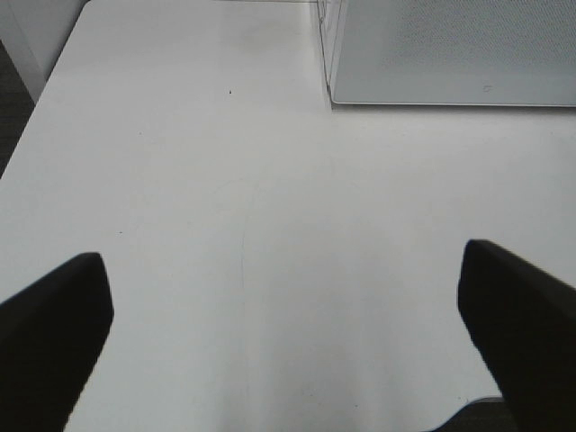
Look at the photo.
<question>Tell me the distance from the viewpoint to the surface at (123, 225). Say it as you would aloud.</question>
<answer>Forty-three centimetres.</answer>
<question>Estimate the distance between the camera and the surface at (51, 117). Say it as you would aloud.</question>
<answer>Fifty-one centimetres.</answer>
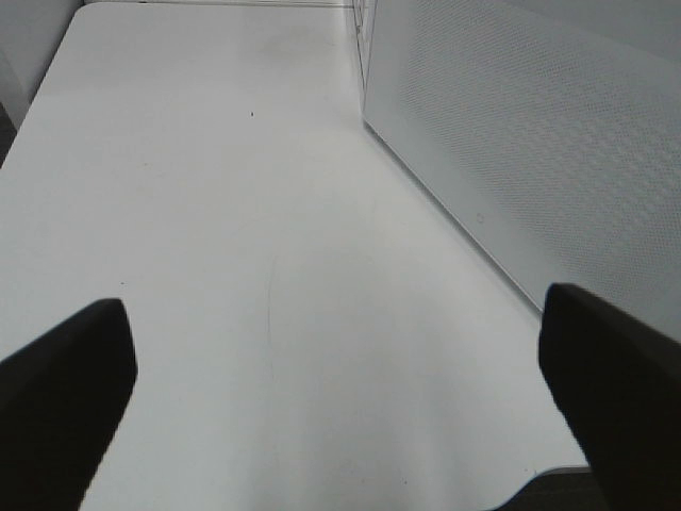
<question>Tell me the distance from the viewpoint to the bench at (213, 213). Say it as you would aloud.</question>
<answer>Forty-seven centimetres.</answer>
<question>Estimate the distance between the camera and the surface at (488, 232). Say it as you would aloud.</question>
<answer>Forty-three centimetres.</answer>
